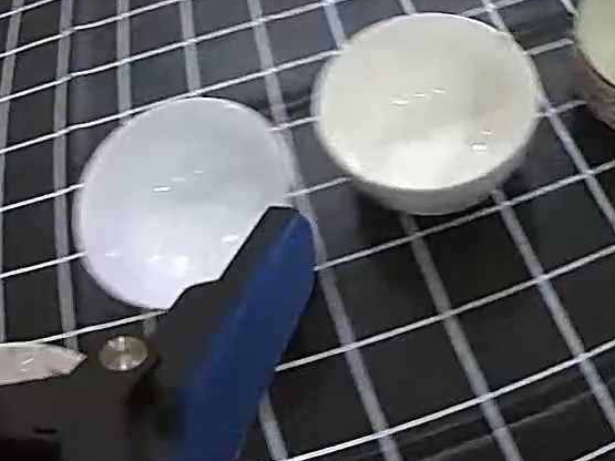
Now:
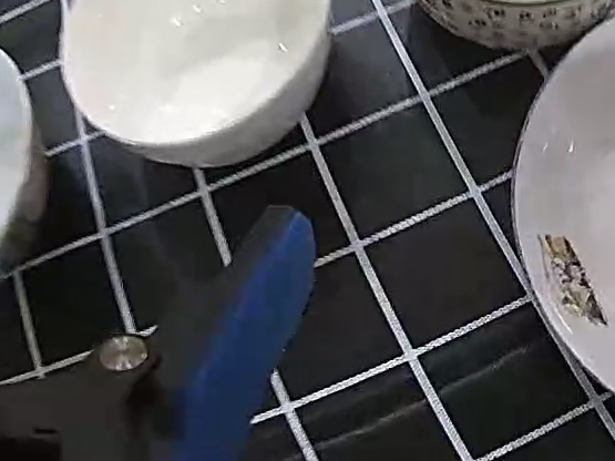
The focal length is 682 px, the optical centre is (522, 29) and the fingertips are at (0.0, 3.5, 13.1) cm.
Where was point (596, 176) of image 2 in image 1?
out of view
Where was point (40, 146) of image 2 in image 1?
[290, 187]
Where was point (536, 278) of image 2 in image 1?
out of view
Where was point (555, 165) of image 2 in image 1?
out of view
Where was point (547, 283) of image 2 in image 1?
out of view
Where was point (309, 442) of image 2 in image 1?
[504, 423]
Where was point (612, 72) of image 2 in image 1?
out of view
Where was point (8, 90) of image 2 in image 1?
[245, 140]
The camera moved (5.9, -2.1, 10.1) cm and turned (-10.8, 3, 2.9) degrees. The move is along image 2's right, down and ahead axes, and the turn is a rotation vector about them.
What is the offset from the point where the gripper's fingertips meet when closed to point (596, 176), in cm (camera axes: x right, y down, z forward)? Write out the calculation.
In image 1: out of view, so can't triangulate
Depth ~ 25.5 cm
Right of the camera = (x - centre x) * depth / focal length = (596 - 522) * 25.5 / 682 = 2.8 cm
Down from the camera = (y - centre y) * depth / focal length = (176 - 29) * 25.5 / 682 = 5.5 cm
Offset = (right, down, depth) - fingertips = (2.8, 5.5, 25.5) - (0.0, 3.5, 13.1) = (2.8, 2.0, 12.4) cm
Between the fingers? no
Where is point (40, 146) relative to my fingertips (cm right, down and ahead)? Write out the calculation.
In image 1: (290, 187)
Lens distortion: too large to triangulate
Depth ~ 21.2 cm
Right of the camera ~ -18.6 cm
Down from the camera ~ 4.5 cm
Offset = (right, down, depth) - fingertips = (-18.6, 4.5, 21.2) - (0.0, 3.5, 13.1) = (-18.6, 1.0, 8.1) cm
Between the fingers? no
